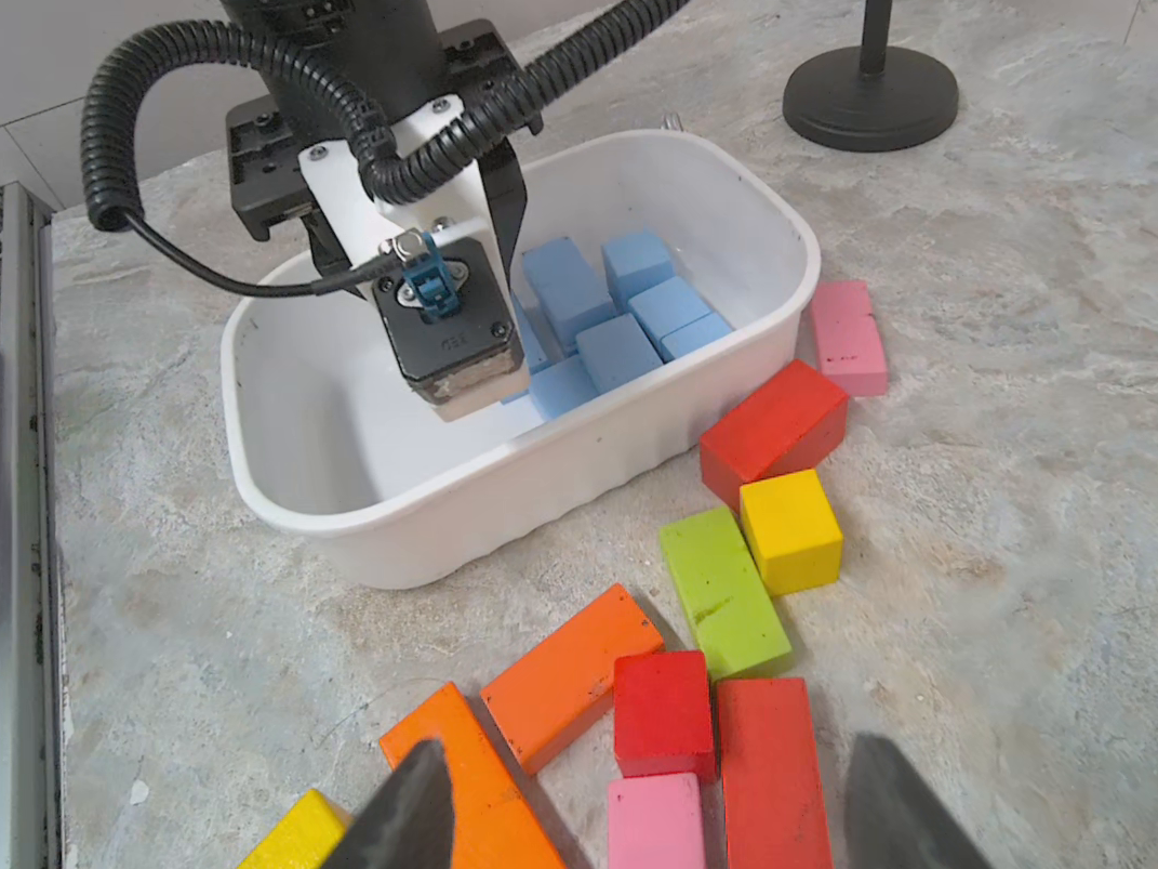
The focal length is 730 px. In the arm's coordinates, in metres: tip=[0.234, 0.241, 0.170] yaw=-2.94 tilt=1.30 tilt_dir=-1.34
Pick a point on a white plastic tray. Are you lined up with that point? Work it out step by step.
White plastic tray: at (314, 420)
Where the gripper would land, going straight down: below the picture
Offset right in the picture ≈ -0.176 m
Offset up in the picture ≈ 0.197 m
Picture right, in the arm's axes = (cos(yaw), sin(yaw)) = (cos(-2.94), sin(-2.94)) = (-0.980, -0.200)
Picture up, in the arm's axes = (-sin(yaw), cos(yaw)) = (0.200, -0.980)
Move = offset right × picture right + offset up × picture up = -0.176 × (-0.980, -0.200) + 0.197 × (0.200, -0.980) = (0.212, -0.158) m
Goal = tip + move = (0.234, 0.241) + (0.212, -0.158) = (0.446, 0.083) m
Length of the move = √(0.212² + (-0.158)²) = 0.264 m
Lined up (within 0.02 m)? 0.264 ≥ 0.02, so no
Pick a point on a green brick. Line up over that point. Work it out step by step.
Green brick: at (731, 615)
Where the gripper would land, going straight down: below the picture
Offset right in the picture ≈ 0.014 m
Offset up in the picture ≈ 0.098 m
Picture right, in the arm's axes = (cos(yaw), sin(yaw)) = (cos(-2.94), sin(-2.94)) = (-0.980, -0.200)
Picture up, in the arm's axes = (-sin(yaw), cos(yaw)) = (0.200, -0.980)
Move = offset right × picture right + offset up × picture up = 0.014 × (-0.980, -0.200) + 0.098 × (0.200, -0.980) = (0.006, -0.099) m
Goal = tip + move = (0.234, 0.241) + (0.006, -0.099) = (0.240, 0.142) m
Length of the move = √(0.006² + (-0.099)²) = 0.099 m
Lined up before moving (within 0.02 m)? 0.099 ≥ 0.02, so no
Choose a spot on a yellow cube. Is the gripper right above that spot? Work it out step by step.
Yellow cube: at (789, 519)
Where the gripper would land, going straight down: below the picture
Offset right in the picture ≈ 0.037 m
Offset up in the picture ≈ 0.123 m
Picture right, in the arm's axes = (cos(yaw), sin(yaw)) = (cos(-2.94), sin(-2.94)) = (-0.980, -0.200)
Picture up, in the arm's axes = (-sin(yaw), cos(yaw)) = (0.200, -0.980)
Move = offset right × picture right + offset up × picture up = 0.037 × (-0.980, -0.200) + 0.123 × (0.200, -0.980) = (-0.012, -0.128) m
Goal = tip + move = (0.234, 0.241) + (-0.012, -0.128) = (0.222, 0.113) m
Length of the move = √((-0.012)² + (-0.128)²) = 0.129 m
Lined up (within 0.02 m)? 0.129 ≥ 0.02, so no
